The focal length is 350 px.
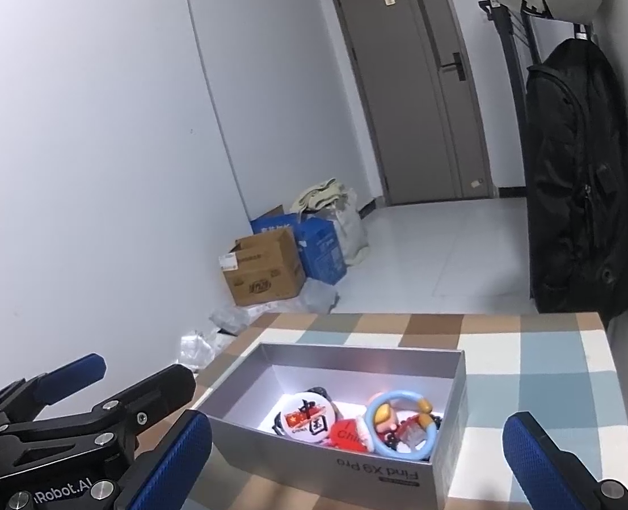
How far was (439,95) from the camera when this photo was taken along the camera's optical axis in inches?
85.62

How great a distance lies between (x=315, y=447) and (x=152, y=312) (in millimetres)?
1074

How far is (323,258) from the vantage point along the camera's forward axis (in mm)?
1505

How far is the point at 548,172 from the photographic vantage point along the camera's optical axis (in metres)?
0.380

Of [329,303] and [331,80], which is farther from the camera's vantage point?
[331,80]

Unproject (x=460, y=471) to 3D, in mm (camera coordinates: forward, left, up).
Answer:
(182, -94, -140)

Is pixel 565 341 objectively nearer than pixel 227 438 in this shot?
No

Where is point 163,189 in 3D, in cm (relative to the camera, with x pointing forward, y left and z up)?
(116.4, 54.0, 24.9)

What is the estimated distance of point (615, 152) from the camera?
31.0 centimetres

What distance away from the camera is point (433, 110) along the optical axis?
7.354 feet

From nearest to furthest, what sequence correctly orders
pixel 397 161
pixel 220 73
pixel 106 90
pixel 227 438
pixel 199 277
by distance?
pixel 227 438 < pixel 106 90 < pixel 199 277 < pixel 220 73 < pixel 397 161

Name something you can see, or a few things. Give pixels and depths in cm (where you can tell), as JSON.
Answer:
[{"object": "blue ring", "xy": [404, 423]}, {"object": "box", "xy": [378, 477], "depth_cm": 15.7}, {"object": "badge", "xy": [307, 414], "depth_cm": 24.5}]

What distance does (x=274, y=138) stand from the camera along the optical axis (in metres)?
1.725

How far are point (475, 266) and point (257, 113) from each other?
48.80 inches

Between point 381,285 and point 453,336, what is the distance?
1133 mm

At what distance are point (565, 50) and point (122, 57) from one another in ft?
4.230

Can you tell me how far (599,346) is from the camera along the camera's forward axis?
23.0 cm

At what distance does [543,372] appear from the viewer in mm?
234
